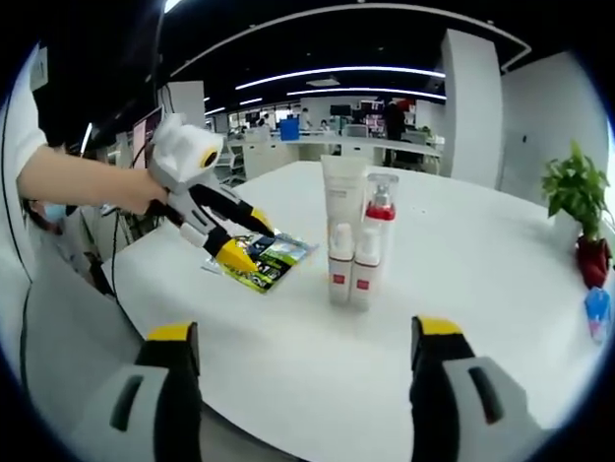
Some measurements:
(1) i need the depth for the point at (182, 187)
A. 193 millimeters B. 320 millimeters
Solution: A
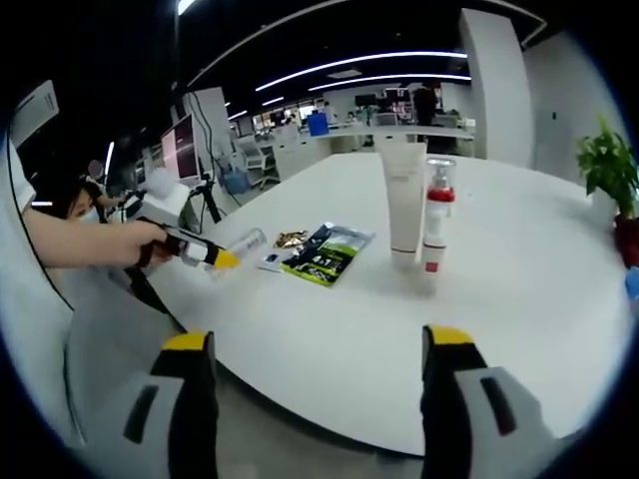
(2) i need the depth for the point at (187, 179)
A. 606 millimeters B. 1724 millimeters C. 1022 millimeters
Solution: A
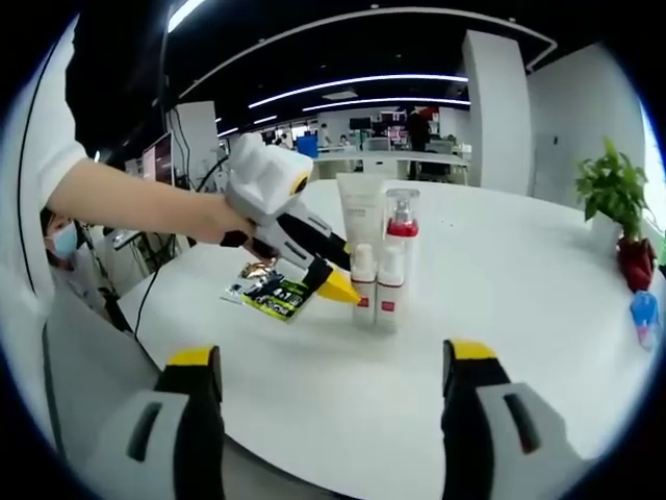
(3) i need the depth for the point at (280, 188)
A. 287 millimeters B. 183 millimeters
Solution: B
